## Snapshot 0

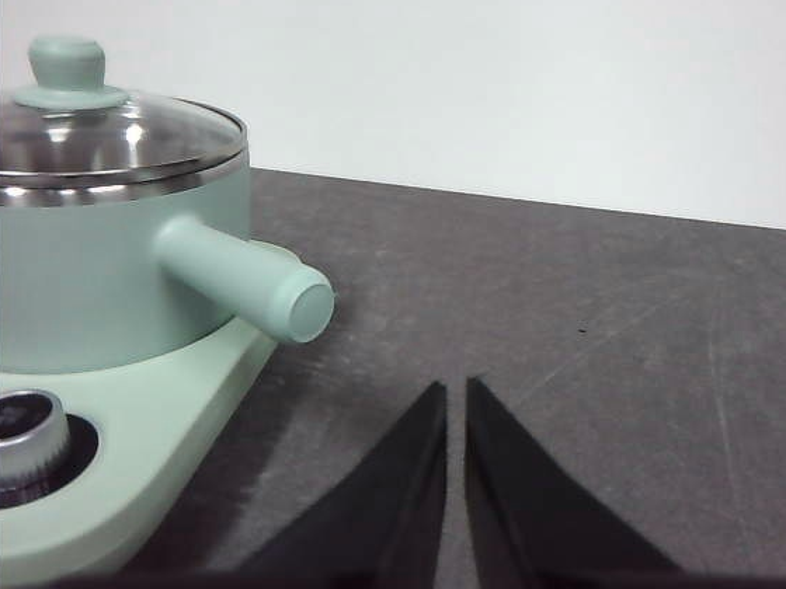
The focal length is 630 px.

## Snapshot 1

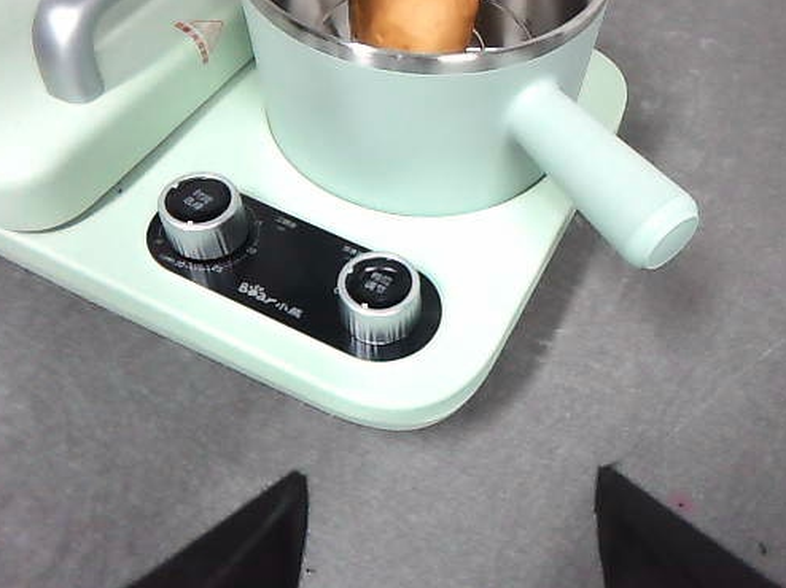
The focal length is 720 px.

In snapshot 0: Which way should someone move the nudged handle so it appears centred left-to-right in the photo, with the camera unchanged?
right
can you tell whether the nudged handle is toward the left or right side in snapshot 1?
right
